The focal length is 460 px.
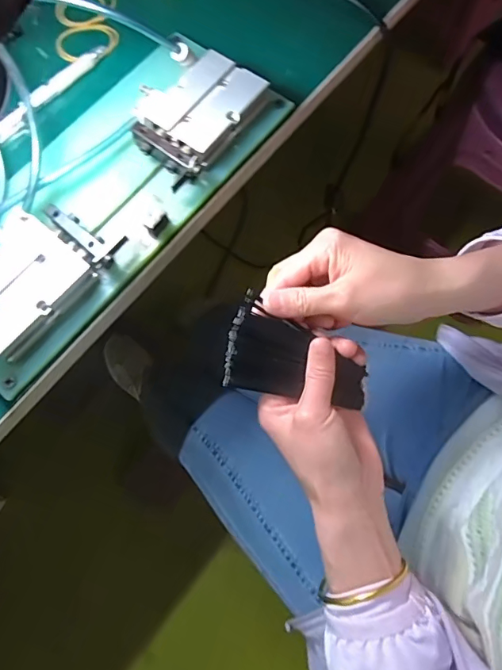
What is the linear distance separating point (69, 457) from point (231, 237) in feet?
1.981

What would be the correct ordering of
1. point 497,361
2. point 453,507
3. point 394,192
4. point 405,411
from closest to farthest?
1. point 453,507
2. point 497,361
3. point 405,411
4. point 394,192

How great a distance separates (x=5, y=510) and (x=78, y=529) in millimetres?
150

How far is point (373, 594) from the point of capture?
295 millimetres

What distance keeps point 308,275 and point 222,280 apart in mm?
804

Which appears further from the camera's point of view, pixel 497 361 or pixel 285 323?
pixel 497 361

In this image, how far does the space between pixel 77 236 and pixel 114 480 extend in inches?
33.24

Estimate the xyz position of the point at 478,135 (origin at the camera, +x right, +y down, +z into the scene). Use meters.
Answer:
(0.341, -0.302, 0.677)

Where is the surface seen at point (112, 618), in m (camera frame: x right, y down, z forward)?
(-0.250, 0.500, 0.889)

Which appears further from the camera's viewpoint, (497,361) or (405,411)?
(405,411)

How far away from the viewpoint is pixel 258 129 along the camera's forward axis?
12.84 inches

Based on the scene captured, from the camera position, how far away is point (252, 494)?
0.493m

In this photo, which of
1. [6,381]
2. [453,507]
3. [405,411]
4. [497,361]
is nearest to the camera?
[6,381]

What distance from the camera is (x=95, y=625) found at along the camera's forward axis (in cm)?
87.9

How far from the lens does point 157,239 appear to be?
1.000ft

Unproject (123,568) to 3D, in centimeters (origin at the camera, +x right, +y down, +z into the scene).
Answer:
(-24.7, 44.1, 94.5)

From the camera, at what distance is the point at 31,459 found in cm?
99.8

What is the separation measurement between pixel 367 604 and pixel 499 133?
639 millimetres

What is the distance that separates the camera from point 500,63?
2.078 feet

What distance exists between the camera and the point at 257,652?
3.014ft

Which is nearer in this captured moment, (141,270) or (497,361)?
(141,270)

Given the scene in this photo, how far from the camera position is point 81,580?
3.058 feet

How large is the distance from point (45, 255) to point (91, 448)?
833mm
